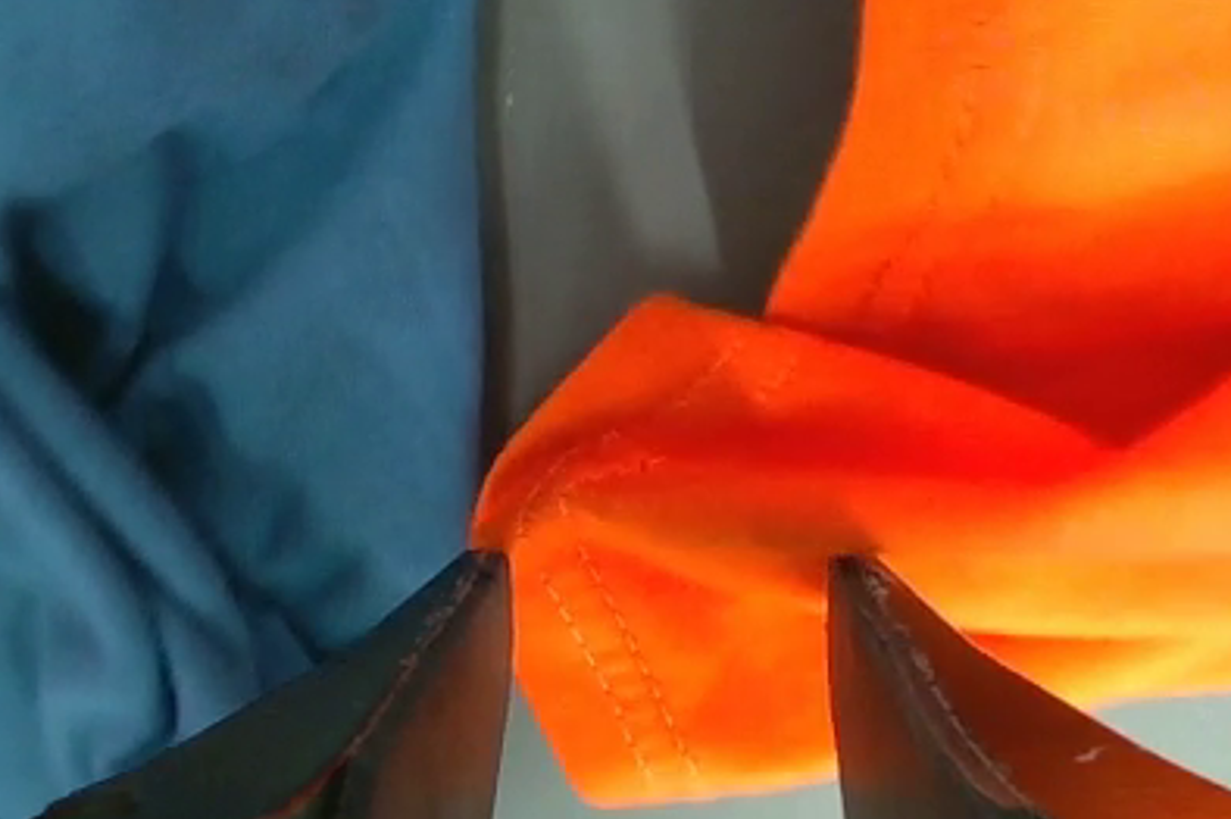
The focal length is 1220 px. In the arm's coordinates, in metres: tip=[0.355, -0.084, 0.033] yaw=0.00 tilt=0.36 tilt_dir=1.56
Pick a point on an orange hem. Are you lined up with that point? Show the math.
Orange hem: pixel (642, 611)
Going straight down, the gripper lands at: (664, 581)
Offset right in the image ≈ -0.003 m
Offset up in the image ≈ -0.004 m
Image right, in the arm's axes = (cos(yaw), sin(yaw)) = (cos(0.00), sin(0.00)) = (1.000, 0.000)
Image up, in the arm's axes = (-sin(yaw), cos(yaw)) = (0.000, 1.000)
Move = offset right * image right + offset up * image up = -0.003 * (1.000, 0.000) + (-0.004) * (0.000, 1.000) = (-0.003, -0.004) m
Target = tip + move = (0.355, -0.084) + (-0.003, -0.004) = (0.352, -0.088) m
Length of the move = sqrt((-0.003)^2 + (-0.004)^2) = 0.005 m
Lined up (within 0.02 m)? 0.005 < 0.02, so yes
